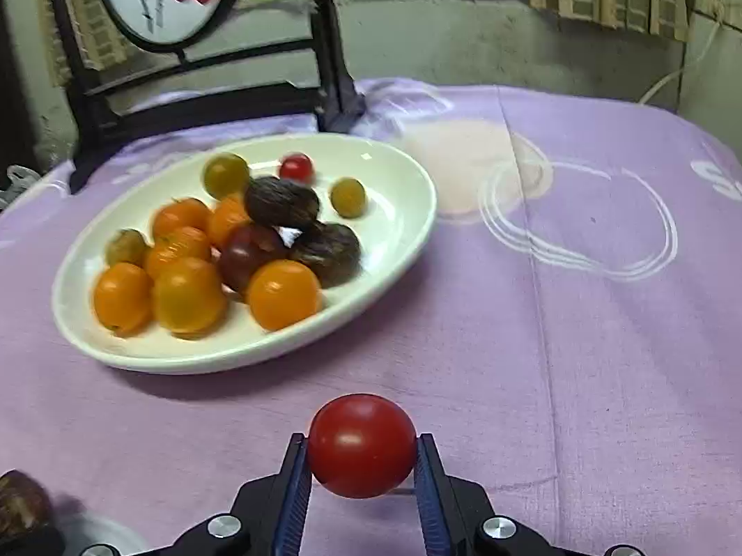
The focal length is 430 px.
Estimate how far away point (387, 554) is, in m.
0.143
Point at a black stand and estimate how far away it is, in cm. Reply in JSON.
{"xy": [335, 104], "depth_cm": 36.5}
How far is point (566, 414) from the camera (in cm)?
17.0
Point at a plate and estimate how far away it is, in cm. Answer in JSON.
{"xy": [393, 229], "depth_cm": 25.6}
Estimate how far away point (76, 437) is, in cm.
18.8
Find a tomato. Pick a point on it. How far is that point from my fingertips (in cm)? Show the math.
Where the fingertips would meet: pixel (366, 456), depth ≈ 12.9 cm
Tomato: pixel (359, 440), depth ≈ 10.9 cm
Forward = object depth - fingertip depth = 10.9 - 12.9 = -2.0 cm
Right of the fingertips ≈ -0.2 cm
Down from the fingertips ≈ -1.0 cm
Total distance = √(forward² + right² + down²) = √((-2.0)² + (-0.2)² + (-1.0)²) = 2.2 cm
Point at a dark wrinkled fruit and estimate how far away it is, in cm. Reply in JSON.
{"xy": [274, 201], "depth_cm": 20.6}
